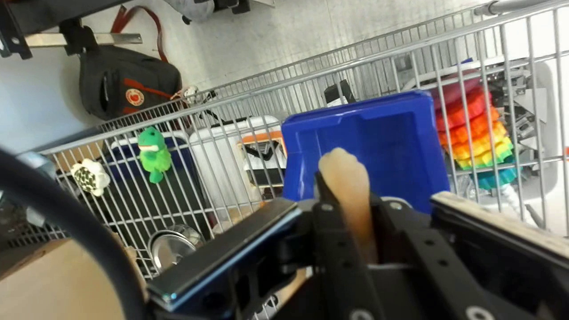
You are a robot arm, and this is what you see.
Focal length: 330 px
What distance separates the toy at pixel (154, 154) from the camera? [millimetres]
Around 448 millimetres.
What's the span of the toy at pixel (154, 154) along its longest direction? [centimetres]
It's 7.1 centimetres long.
